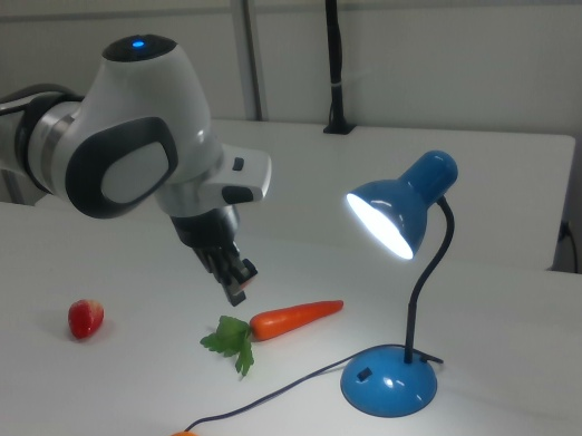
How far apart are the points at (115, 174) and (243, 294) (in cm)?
30.1
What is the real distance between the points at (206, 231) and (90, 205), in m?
0.160
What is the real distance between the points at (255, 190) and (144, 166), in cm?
12.8
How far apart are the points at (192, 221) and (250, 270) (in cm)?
9.3
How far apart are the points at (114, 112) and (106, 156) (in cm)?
4.3
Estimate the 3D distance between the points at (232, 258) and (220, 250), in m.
0.018
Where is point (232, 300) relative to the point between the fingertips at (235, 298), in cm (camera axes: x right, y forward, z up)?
-0.4, -1.3, -0.2
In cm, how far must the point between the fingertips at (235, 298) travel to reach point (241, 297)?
1.7
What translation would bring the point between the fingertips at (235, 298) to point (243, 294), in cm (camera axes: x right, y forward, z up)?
1.0, -1.6, 0.5
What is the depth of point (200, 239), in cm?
75.2
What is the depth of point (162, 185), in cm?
69.6
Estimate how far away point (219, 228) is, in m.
0.749
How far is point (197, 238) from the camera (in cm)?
75.1
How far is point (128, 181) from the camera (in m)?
0.618
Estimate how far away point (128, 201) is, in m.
0.628
